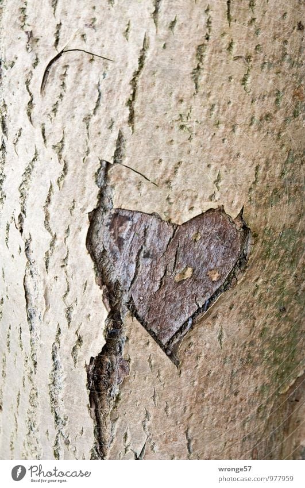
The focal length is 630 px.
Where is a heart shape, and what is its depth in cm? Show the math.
Location: (169, 266)
Endpoints: (103, 280), (246, 250)
Apparent span = sqrt((246 - 103)**2 + (280 - 250)**2) = 146 px
True span ~ 10.0 cm
Depth = focal length * true span / apparent span = 630 * 10.0 / 146 = 43.2 cm
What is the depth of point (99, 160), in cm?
41.5
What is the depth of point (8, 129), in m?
0.436
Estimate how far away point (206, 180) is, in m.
0.419
